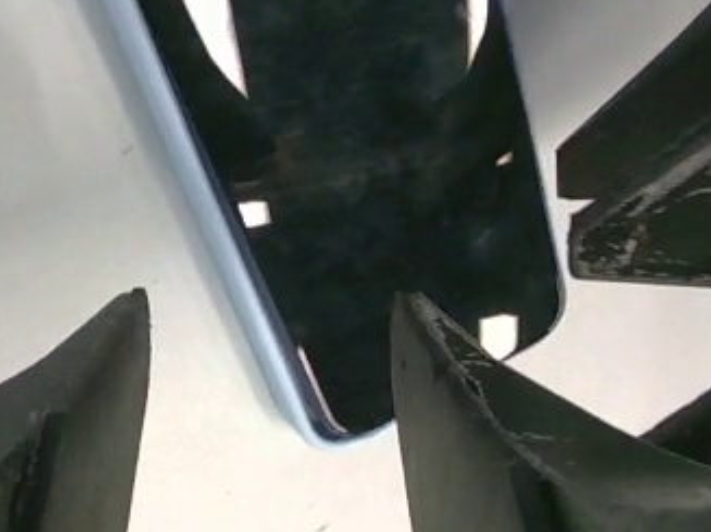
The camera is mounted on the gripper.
Of the phone case seen at (144,44) and the surface at (422,270), the one in front from the camera's view is the phone case seen at (144,44).
The straight-line distance between the surface at (316,528) and the phone case seen at (144,44) is 0.15 metres.
distance from the surface at (346,396) to the surface at (622,313) is roughly 0.12 metres
In camera coordinates, the surface at (3,428) has a depth of 0.09 metres.
